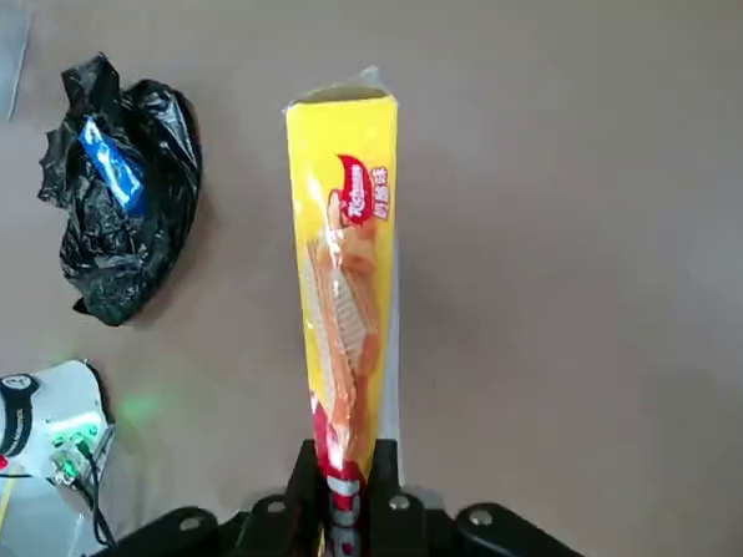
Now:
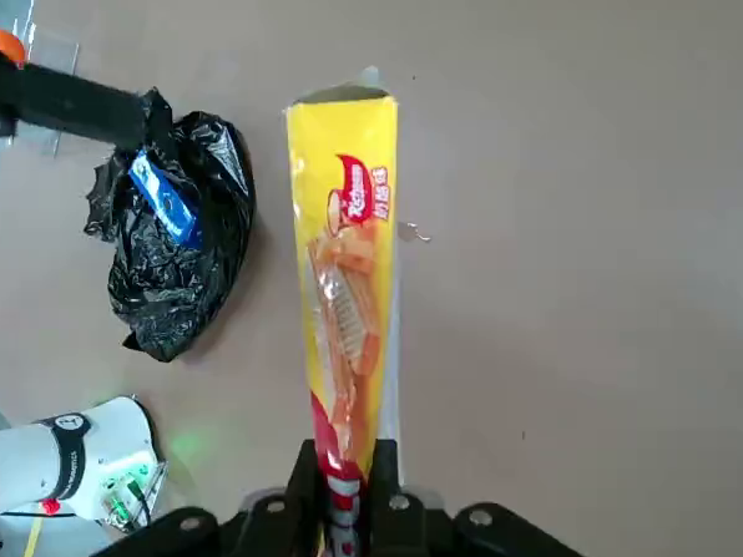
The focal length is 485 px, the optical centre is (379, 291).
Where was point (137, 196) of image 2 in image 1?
[90, 163]
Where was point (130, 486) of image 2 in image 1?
[79, 446]
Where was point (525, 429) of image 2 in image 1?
[443, 392]
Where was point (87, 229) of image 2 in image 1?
[41, 195]
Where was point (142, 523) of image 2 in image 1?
[91, 482]
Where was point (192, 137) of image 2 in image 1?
[140, 105]
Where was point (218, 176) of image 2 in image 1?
[165, 144]
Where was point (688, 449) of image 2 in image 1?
[584, 411]
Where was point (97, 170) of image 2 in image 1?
[49, 135]
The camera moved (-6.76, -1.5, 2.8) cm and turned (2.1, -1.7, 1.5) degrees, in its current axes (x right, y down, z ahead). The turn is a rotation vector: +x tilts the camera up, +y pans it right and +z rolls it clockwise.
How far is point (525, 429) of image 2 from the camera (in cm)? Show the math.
In image 1: (443, 392)
Lens distortion: small
Corrected for the turn = (443, 392) rotated by (-2.1, 1.7, -1.5) degrees = (461, 409)
Shift in x = 461 - 525 = -64 px
Pixels from centre = 461 - 379 = 82 px
Depth = (focal length * move right - pixels from centre * move ahead) / shift = (485 * (-6.76) - 82 * 2.8) / (-64) = (-3278.6 - 229.6) / (-64) = -3508.2 / (-64) = 54.8 cm
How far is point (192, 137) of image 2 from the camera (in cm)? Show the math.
In image 1: (140, 105)
Lens distortion: small
Corrected for the turn = (140, 105) rotated by (-2.1, 1.7, -1.5) degrees = (156, 133)
Shift in x = 156 - 192 = -36 px
Pixels from centre = 156 - 379 = -223 px
Depth = (focal length * move right - pixels from centre * move ahead) / shift = (485 * (-6.76) - (-223) * 2.8) / (-36) = (-3278.6 - (-624.4)) / (-36) = -2654.2 / (-36) = 73.7 cm
